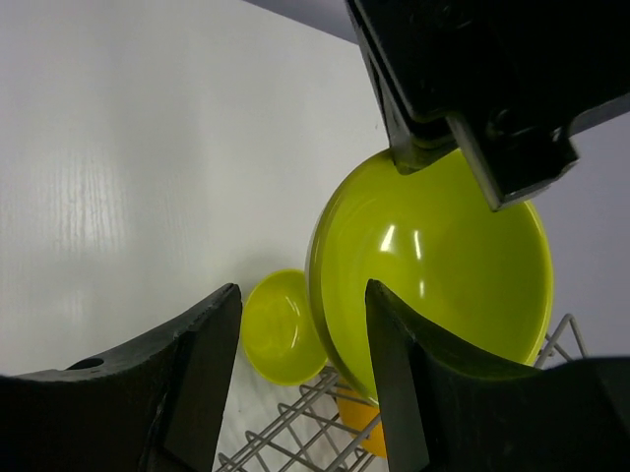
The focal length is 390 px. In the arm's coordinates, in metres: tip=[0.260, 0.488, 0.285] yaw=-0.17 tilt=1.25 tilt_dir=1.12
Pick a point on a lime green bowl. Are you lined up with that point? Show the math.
Lime green bowl: at (420, 231)
Where the gripper would land, going straight down: (303, 288)
Offset right in the picture ≈ 0.060 m
Offset up in the picture ≈ 0.032 m
Picture right, in the arm's axes = (cos(yaw), sin(yaw)) = (cos(-0.17), sin(-0.17)) = (0.986, -0.169)
Picture up, in the arm's axes = (-sin(yaw), cos(yaw)) = (0.169, 0.986)
Move = offset right * picture right + offset up * picture up = 0.060 * (0.986, -0.169) + 0.032 * (0.169, 0.986) = (0.065, 0.021) m
New position = tip + move = (0.260, 0.488) + (0.065, 0.021) = (0.325, 0.509) m
Length of the move = sqrt(0.065^2 + 0.021^2) = 0.068 m
Lined up (within 0.02 m)? 0.068 >= 0.02, so no
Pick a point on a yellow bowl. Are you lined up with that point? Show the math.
Yellow bowl: at (279, 334)
Where the gripper would land, going straight down: (303, 288)
Offset right in the picture ≈ 0.146 m, after correcting for the viewing angle (in raw pixels, the point is left of the landing spot)
Offset up in the picture ≈ -0.006 m
Picture right, in the arm's axes = (cos(yaw), sin(yaw)) = (cos(-0.17), sin(-0.17)) = (0.986, -0.169)
Picture up, in the arm's axes = (-sin(yaw), cos(yaw)) = (0.169, 0.986)
Move = offset right * picture right + offset up * picture up = 0.146 * (0.986, -0.169) + (-0.006) * (0.169, 0.986) = (0.143, -0.031) m
New position = tip + move = (0.260, 0.488) + (0.143, -0.031) = (0.403, 0.457) m
Length of the move = sqrt(0.143^2 + (-0.031)^2) = 0.146 m
Lined up (within 0.02 m)? 0.146 >= 0.02, so no
